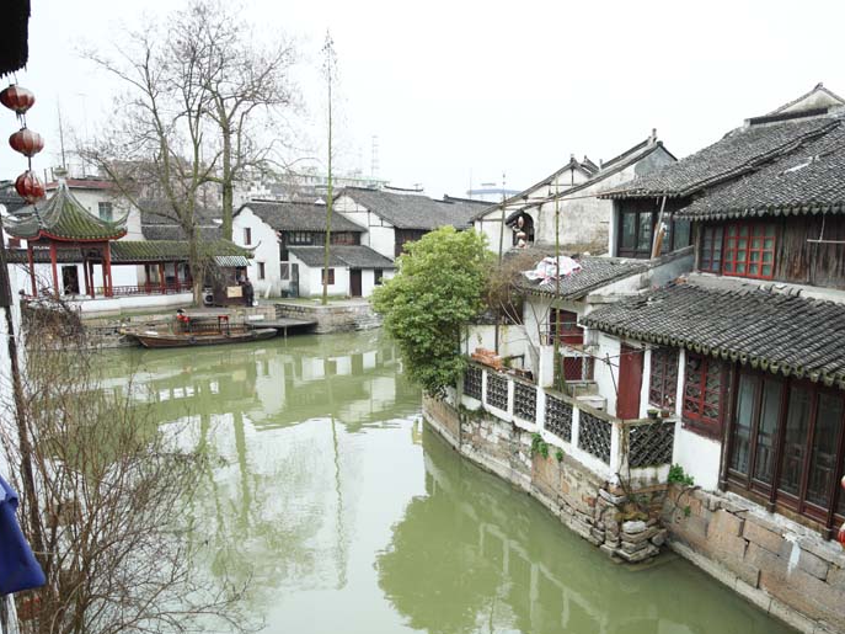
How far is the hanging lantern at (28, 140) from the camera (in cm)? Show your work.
Opposite edges: (11, 133), (41, 151)
Physical size ≈ 31.1 cm
Size in the image = √((41 − 11)² + (151 − 133)²) = 35 px
Focal length ≈ 770 px
Distance from the camera = focal length × physical size / size in the image = 770 × 31.1 / 35 = 684.2 cm
